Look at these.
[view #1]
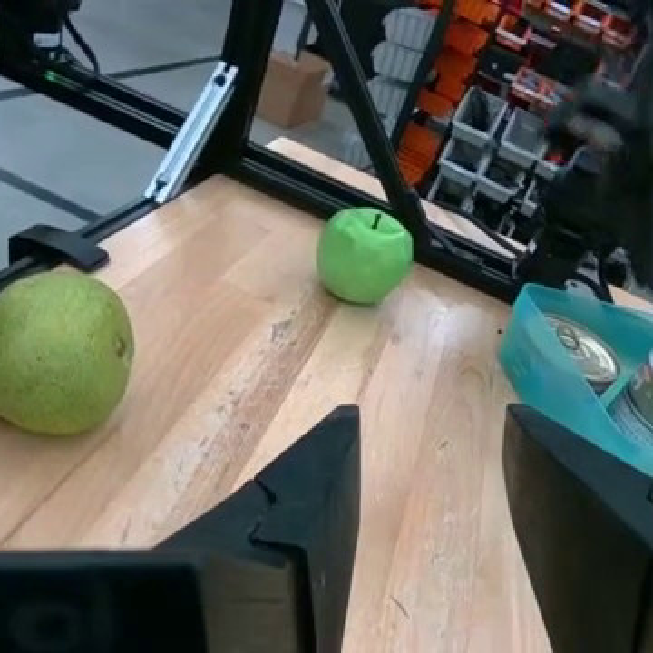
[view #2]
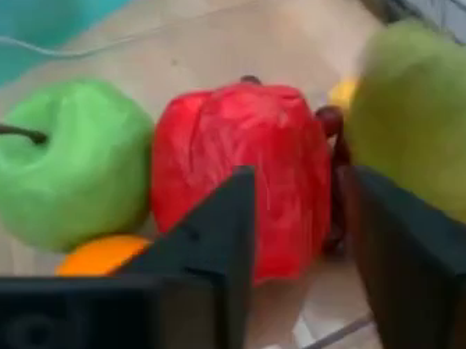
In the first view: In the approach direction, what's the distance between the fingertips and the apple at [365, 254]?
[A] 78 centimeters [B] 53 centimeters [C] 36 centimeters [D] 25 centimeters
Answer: C
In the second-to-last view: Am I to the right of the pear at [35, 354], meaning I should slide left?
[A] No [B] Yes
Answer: B
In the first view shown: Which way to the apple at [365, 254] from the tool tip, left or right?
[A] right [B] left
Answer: B
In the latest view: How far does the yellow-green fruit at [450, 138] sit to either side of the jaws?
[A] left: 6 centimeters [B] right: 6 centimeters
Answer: B
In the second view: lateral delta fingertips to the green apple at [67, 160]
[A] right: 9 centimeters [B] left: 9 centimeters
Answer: B
